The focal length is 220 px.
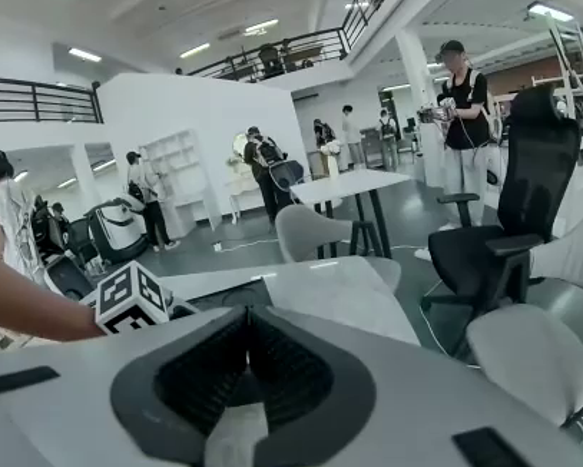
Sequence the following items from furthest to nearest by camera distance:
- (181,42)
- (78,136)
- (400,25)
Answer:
(181,42) → (78,136) → (400,25)

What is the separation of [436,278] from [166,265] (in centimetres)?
311.0

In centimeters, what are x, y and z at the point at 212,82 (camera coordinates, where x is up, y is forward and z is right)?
(274.4, 314.4, -135.9)

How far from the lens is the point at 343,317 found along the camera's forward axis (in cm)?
48.3

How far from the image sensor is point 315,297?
566 millimetres

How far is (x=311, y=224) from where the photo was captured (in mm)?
1200

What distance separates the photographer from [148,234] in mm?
3372

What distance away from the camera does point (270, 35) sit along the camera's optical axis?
19.485 ft

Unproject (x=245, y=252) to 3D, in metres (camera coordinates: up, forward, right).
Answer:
(-0.260, 2.766, -0.585)

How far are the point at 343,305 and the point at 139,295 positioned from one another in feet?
1.431

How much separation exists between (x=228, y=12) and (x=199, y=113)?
492.5 centimetres

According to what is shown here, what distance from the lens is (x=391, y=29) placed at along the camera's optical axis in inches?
94.55

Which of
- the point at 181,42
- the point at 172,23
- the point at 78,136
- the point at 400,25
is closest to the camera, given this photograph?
the point at 400,25

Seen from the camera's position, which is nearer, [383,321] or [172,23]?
[383,321]

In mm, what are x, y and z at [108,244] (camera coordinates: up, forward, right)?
(-300, 2923, -3108)

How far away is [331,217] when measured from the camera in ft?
4.972

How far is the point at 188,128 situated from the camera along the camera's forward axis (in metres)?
3.403

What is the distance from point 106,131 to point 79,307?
208.41 inches

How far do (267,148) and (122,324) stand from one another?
3057mm

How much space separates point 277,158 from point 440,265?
99.58 inches

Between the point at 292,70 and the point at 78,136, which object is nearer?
the point at 78,136

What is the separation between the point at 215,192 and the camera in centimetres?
394.4

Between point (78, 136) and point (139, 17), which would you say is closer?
point (78, 136)
